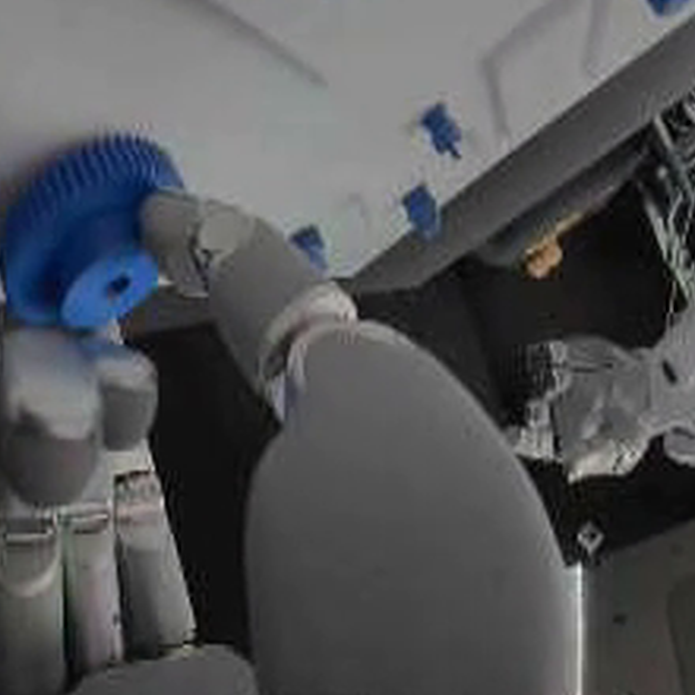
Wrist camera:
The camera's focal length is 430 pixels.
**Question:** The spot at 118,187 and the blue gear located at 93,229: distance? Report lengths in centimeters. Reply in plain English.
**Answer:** From the spot at 118,187 to the blue gear located at 93,229 it is 1.1 cm.

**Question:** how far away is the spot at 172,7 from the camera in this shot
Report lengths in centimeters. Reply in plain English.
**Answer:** The camera is separated from the spot at 172,7 by 7.7 cm.

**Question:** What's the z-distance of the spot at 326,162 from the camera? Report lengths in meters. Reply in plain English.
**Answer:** The estimated depth of the spot at 326,162 from the camera is 0.184 m.

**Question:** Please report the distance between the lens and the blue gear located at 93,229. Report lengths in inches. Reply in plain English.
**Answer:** The range from the camera to the blue gear located at 93,229 is 3.7 in.

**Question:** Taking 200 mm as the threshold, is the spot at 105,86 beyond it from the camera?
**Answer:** nope

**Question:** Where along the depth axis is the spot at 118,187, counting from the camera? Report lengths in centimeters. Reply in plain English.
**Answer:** The distance between the lens and the spot at 118,187 is 9.4 cm.

